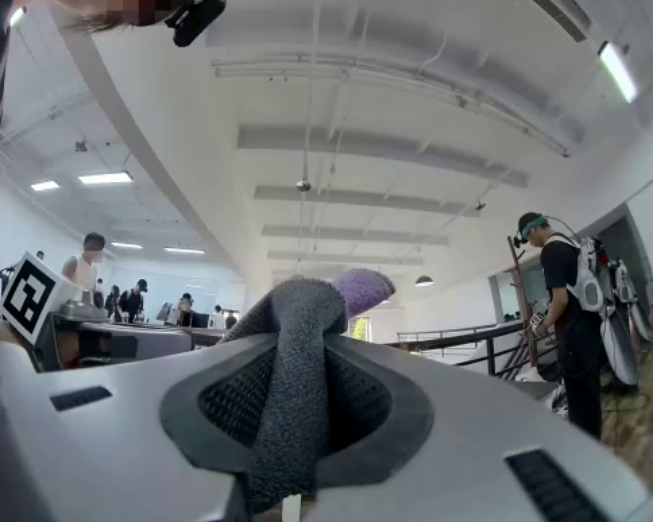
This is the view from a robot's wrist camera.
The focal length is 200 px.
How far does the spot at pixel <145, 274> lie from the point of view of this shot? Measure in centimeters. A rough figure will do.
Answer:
479 centimeters
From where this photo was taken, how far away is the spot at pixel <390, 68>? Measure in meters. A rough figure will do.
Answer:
1.52 meters
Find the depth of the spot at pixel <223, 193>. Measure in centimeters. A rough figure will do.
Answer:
254 centimeters
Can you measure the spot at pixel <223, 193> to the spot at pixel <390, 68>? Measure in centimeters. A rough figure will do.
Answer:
259 centimeters
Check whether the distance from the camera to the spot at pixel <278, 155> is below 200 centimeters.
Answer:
no
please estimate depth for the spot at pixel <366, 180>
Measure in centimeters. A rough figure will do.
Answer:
380 centimeters
